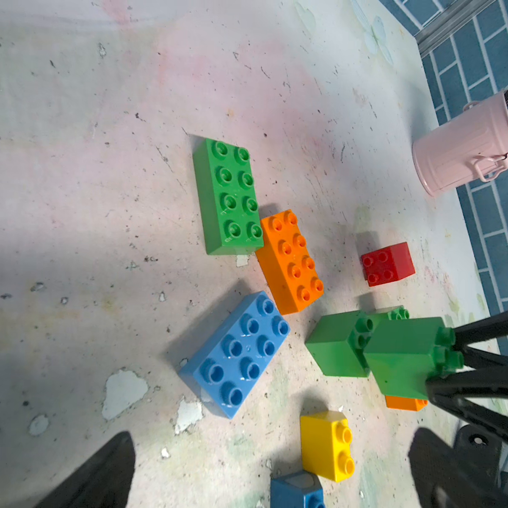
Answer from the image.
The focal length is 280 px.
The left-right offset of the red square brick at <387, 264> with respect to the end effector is 10.9 cm right.
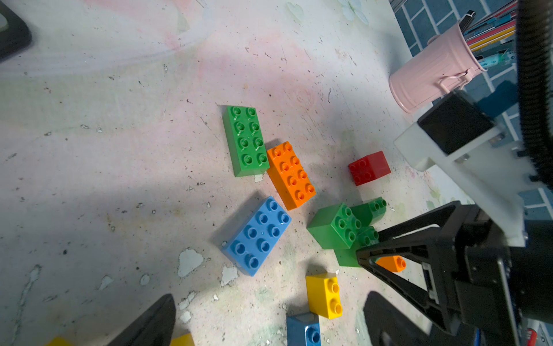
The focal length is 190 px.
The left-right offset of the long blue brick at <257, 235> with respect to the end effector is 1.1 cm left.
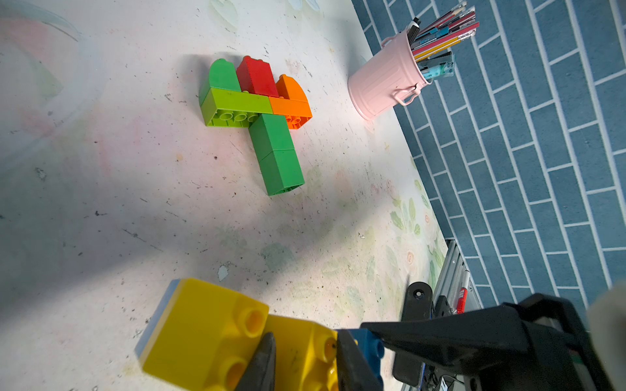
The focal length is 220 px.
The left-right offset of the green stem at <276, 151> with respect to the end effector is 3.1 cm left.
